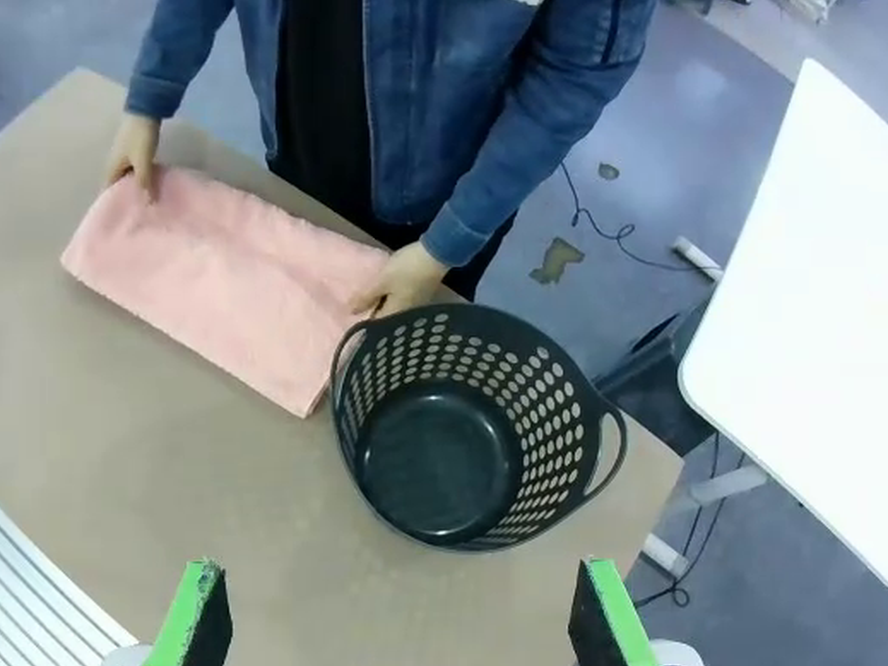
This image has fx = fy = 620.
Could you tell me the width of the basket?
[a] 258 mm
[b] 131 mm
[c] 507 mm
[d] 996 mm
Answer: a
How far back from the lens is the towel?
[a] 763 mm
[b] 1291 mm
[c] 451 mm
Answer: a
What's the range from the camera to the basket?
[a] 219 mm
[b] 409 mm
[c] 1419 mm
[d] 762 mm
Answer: d
